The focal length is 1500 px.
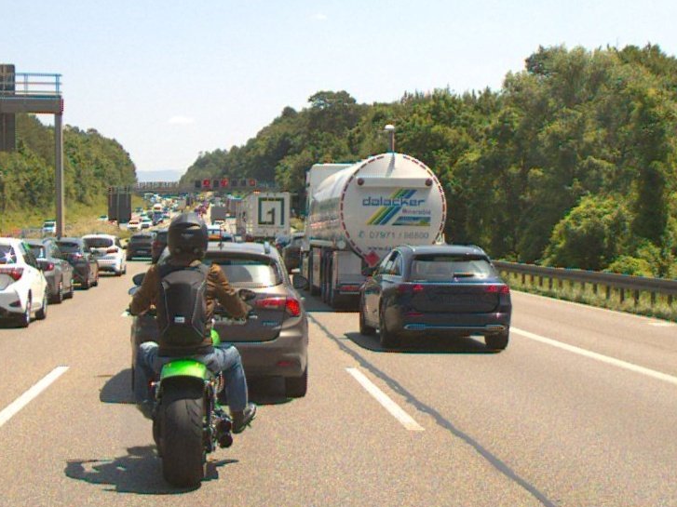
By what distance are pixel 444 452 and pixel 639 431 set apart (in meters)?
2.29

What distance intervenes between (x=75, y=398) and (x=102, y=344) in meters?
7.43

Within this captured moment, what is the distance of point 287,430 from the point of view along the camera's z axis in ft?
40.5

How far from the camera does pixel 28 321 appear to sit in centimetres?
2555

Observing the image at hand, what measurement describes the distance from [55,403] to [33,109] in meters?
58.5

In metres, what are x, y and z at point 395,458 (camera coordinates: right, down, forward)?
(0.40, 1.39, 10.78)

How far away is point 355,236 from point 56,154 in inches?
1586

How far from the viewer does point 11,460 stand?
10.5 metres

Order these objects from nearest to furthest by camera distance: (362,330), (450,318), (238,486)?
(238,486) → (450,318) → (362,330)

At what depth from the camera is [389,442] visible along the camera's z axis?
1158 cm

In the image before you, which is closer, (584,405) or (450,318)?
(584,405)

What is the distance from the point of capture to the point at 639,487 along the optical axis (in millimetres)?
9680

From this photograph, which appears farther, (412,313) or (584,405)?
(412,313)

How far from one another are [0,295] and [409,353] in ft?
26.2

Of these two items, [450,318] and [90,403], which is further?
[450,318]

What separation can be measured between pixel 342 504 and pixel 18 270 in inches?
688

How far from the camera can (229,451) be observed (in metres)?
9.50

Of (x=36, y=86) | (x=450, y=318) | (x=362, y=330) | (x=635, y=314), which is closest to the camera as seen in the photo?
(x=450, y=318)

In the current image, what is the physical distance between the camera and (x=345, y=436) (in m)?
11.9

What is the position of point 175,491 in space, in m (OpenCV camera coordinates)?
(-0.99, 1.38, 9.09)

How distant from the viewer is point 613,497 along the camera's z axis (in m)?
9.22

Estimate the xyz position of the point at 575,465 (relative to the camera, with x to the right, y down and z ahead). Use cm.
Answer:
(164, 140, 1057)

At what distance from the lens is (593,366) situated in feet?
63.2
